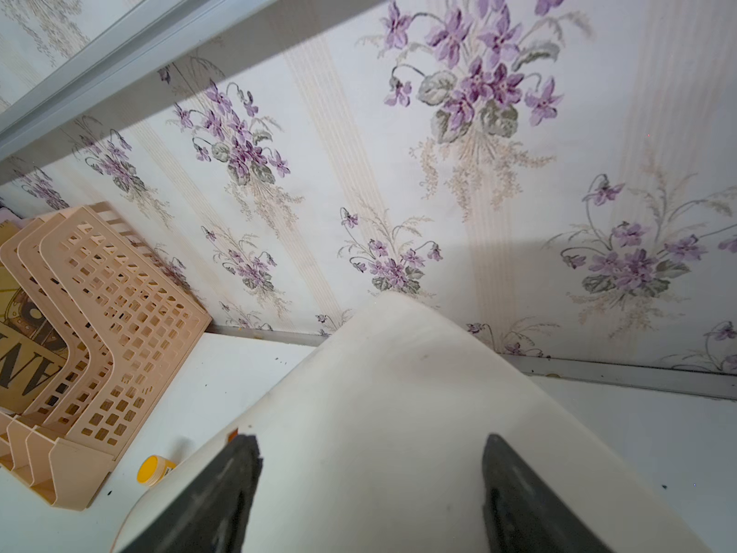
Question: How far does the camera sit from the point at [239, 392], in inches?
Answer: Approx. 18.8 inches

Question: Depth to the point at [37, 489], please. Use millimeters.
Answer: Approx. 440 millimeters

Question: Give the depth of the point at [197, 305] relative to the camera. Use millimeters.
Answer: Approx. 598 millimeters

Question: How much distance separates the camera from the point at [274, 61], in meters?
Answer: Approx. 0.239 meters

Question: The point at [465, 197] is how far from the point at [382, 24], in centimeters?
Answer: Approx. 13.6 centimeters

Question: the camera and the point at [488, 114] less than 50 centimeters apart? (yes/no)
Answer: Yes

